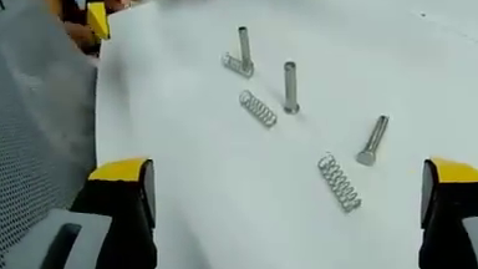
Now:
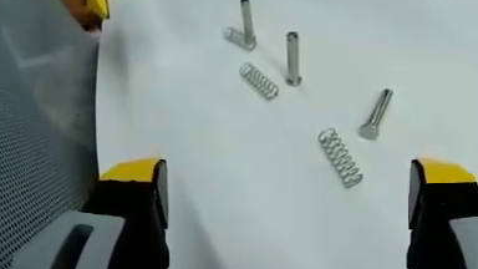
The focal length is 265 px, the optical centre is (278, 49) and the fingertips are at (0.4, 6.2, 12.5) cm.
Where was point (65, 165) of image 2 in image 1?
[66, 188]
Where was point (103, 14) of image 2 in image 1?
[104, 34]
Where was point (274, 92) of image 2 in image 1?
[273, 120]
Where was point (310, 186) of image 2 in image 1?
[309, 212]
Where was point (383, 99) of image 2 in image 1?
[380, 125]
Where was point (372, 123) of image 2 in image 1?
[370, 150]
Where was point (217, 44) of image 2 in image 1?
[215, 70]
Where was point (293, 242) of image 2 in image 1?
[293, 265]
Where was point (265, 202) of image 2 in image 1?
[265, 228]
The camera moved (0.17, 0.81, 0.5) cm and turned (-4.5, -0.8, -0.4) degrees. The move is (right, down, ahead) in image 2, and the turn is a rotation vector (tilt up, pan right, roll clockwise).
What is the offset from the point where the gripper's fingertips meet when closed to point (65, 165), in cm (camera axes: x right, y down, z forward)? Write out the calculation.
Same point in image 1: (66, 188)
Lens distortion: too large to triangulate
Estimated depth ≈ 17.8 cm
Right of the camera ≈ -21.1 cm
Down from the camera ≈ 11.4 cm
Offset = (right, down, depth) − fingertips = (-21.1, 11.4, 17.8) − (0.4, 6.2, 12.5) = (-21.5, 5.2, 5.3) cm
Between the fingers? no
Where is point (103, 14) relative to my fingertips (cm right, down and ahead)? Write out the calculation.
Same point in image 1: (104, 34)
Lens distortion: too large to triangulate
Estimated depth ≈ 23.7 cm
Right of the camera ≈ -18.7 cm
Down from the camera ≈ -3.7 cm
Offset = (right, down, depth) − fingertips = (-18.7, -3.7, 23.7) − (0.4, 6.2, 12.5) = (-19.1, -9.9, 11.2) cm
Between the fingers? no
